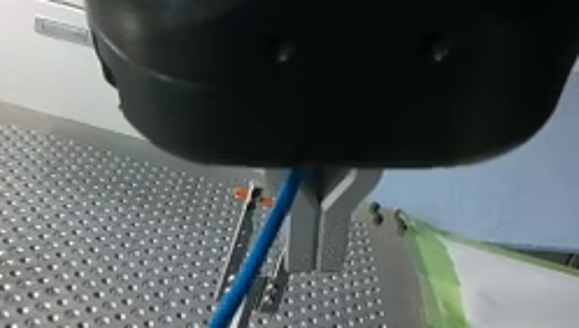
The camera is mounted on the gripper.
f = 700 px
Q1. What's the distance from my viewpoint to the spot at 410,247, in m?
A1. The distance from the camera to the spot at 410,247 is 0.751 m.

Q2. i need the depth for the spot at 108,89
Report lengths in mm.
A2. The spot at 108,89 lies at roughly 1279 mm from the camera.

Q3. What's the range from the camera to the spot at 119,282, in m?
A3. The distance from the camera to the spot at 119,282 is 0.522 m.

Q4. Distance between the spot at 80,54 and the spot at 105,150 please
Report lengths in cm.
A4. In the real scene, the spot at 80,54 and the spot at 105,150 are separated by 55.9 cm, point to point.

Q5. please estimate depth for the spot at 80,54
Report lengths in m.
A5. In this image, the depth of the spot at 80,54 is roughly 1.256 m.

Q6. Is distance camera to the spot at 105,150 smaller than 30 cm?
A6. no

